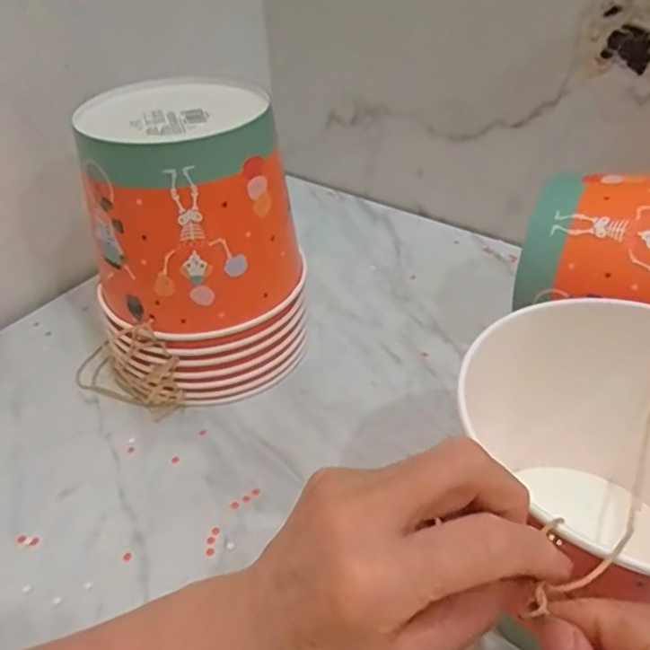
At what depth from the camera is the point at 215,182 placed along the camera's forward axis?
382 mm

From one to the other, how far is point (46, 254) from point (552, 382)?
0.461 metres

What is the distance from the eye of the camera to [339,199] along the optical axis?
725 millimetres

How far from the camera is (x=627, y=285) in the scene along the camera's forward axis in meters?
0.400

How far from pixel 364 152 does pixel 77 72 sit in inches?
12.07

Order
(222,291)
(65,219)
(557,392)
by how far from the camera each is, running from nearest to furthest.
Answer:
1. (557,392)
2. (222,291)
3. (65,219)

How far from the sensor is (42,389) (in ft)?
1.590

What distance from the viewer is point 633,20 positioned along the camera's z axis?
476 mm

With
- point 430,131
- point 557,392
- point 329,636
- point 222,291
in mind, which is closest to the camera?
point 329,636

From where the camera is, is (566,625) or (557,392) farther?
(557,392)

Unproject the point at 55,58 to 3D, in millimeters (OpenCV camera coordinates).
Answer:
(-220, -217, 499)

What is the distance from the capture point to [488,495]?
224 mm

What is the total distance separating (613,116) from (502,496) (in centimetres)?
41.8

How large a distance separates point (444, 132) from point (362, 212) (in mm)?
131

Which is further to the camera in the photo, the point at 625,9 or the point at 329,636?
the point at 625,9

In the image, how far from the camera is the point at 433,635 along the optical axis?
0.219 metres

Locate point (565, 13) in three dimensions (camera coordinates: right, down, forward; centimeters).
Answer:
(19.8, -25.7, 50.5)

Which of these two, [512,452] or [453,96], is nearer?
[512,452]

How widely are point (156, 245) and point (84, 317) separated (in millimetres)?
208

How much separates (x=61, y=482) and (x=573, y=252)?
1.256 feet

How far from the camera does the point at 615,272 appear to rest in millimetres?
403

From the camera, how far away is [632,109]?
0.507 m

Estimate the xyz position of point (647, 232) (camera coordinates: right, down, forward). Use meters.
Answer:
(0.209, -0.060, 0.396)
